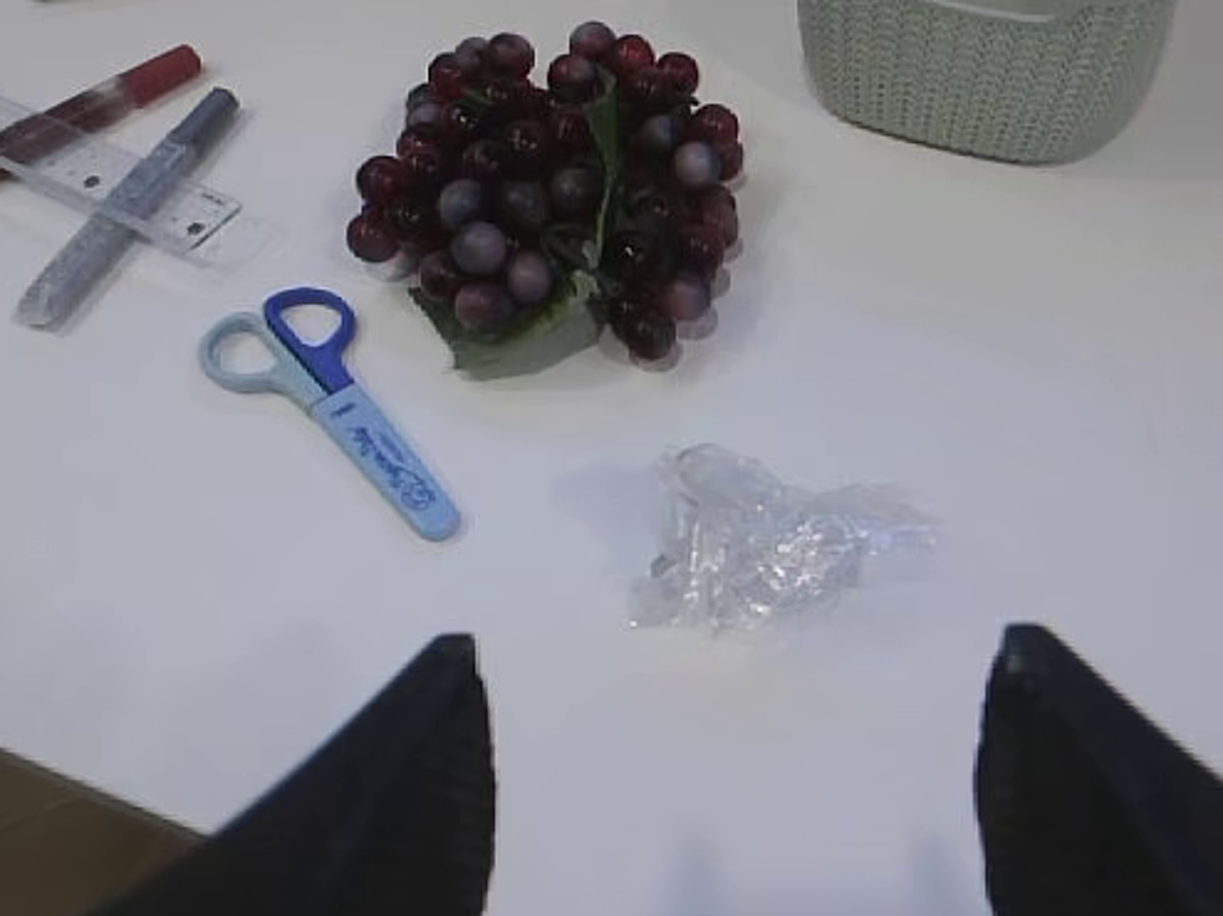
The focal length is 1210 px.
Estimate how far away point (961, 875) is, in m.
0.33
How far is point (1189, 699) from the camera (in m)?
0.36
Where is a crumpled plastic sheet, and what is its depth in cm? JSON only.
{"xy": [763, 535], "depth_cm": 38.7}
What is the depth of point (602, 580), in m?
0.38
